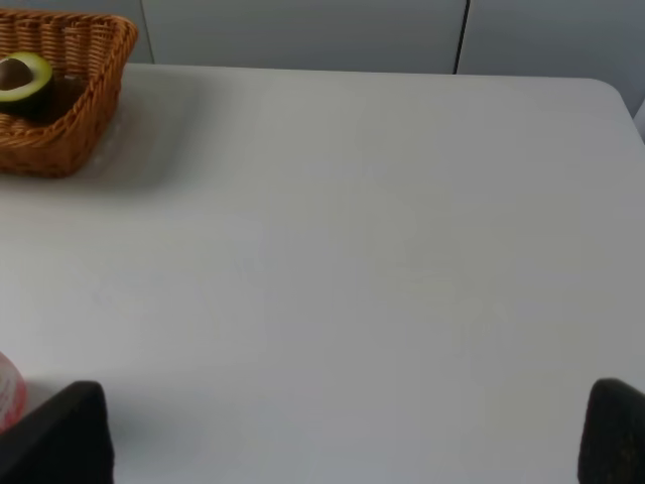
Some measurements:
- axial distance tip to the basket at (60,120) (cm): 38.8
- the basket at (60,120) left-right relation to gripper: left
